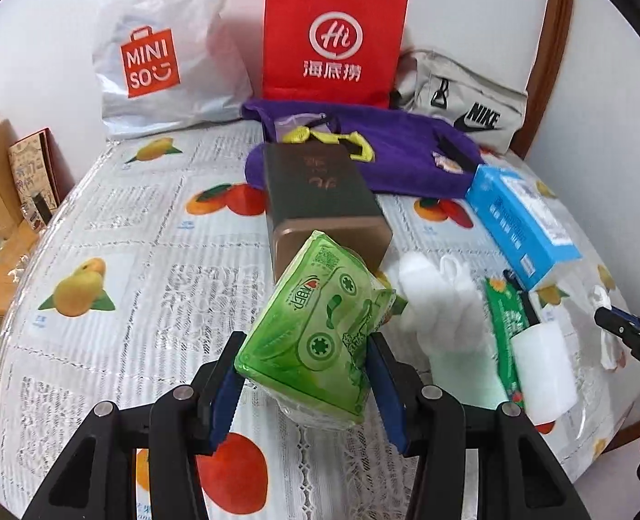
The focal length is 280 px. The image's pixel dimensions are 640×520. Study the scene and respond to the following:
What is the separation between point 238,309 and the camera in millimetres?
195

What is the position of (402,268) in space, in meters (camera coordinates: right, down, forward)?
(0.056, 0.006, 0.185)

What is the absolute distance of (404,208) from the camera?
0.30 m

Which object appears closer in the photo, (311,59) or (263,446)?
(263,446)

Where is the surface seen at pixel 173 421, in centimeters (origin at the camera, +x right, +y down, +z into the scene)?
(-4.0, 4.4, 6.0)

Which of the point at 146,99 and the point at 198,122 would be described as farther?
the point at 198,122

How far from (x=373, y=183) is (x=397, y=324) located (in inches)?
6.34

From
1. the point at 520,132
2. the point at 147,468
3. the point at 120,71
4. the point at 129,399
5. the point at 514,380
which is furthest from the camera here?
the point at 520,132

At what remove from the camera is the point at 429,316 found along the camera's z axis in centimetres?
16.3

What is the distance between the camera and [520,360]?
176 mm

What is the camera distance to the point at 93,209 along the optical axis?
0.792 feet

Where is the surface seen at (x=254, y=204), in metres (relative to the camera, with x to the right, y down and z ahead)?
(-0.065, -0.055, 0.271)

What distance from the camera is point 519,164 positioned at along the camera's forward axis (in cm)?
52.5

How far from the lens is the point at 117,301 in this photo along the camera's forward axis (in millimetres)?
178

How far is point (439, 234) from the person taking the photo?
0.933 feet

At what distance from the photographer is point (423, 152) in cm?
40.0

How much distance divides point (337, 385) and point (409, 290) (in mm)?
96

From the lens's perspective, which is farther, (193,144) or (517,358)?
(193,144)

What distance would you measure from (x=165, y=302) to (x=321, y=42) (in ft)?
1.42

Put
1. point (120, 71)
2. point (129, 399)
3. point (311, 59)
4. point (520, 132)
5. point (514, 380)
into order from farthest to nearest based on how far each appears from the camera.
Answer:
1. point (520, 132)
2. point (311, 59)
3. point (120, 71)
4. point (514, 380)
5. point (129, 399)

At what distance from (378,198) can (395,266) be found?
9.7 cm

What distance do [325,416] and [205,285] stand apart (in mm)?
147

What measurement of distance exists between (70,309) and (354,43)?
20.16 inches
